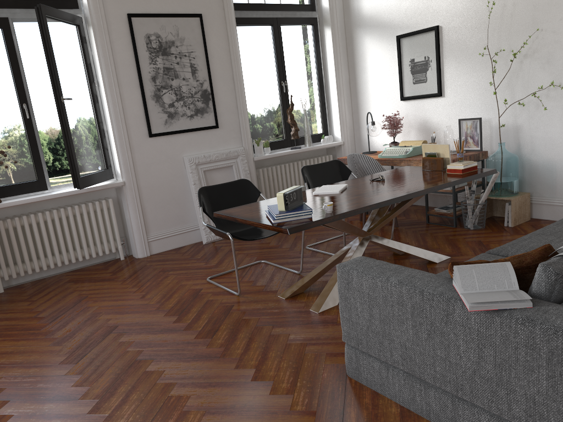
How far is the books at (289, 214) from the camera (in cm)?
334.6
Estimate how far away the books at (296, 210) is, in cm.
334.2
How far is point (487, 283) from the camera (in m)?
1.877
